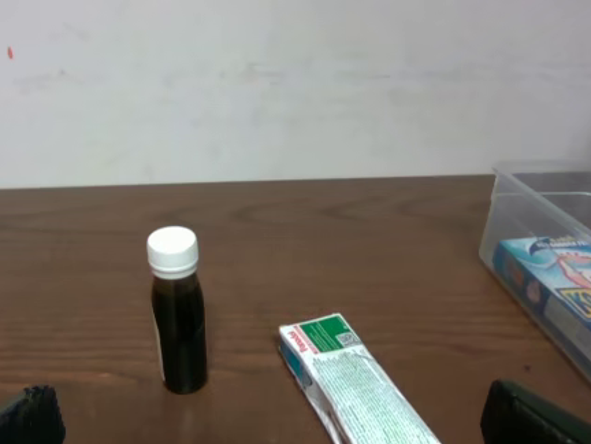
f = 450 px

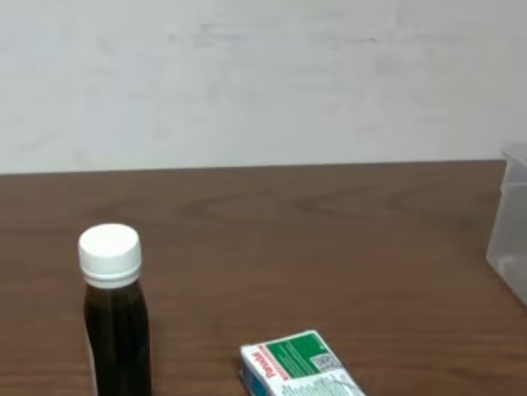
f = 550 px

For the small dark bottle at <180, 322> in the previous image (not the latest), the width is 3 cm.
